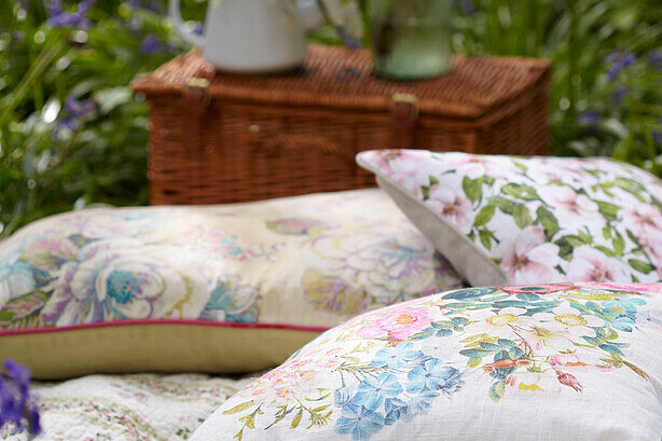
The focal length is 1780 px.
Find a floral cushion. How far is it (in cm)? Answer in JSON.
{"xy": [463, 398], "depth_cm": 137.7}
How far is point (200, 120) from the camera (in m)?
1.974
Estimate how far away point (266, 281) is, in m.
1.680
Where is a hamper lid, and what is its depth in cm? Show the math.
Position in the image: (356, 84)
Opposite edges: (132, 84), (545, 81)
Size in the image = √((545 − 132)² + (84 − 81)²) = 413 px
Real size ≈ 46.1 cm
Depth = focal length × real size / size in the image = 1780 × 46.1 / 413 = 198.7 cm
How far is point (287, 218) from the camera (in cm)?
176.4
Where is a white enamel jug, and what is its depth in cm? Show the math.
Position in the image: (251, 18)
Opposite edges: (170, 18), (325, 18)
Size in the image = 325 − 170 = 155 px
Real size ≈ 17.2 cm
Depth = focal length × real size / size in the image = 1780 × 17.2 / 155 = 197.5 cm
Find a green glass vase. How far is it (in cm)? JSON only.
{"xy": [410, 12], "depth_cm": 197.6}
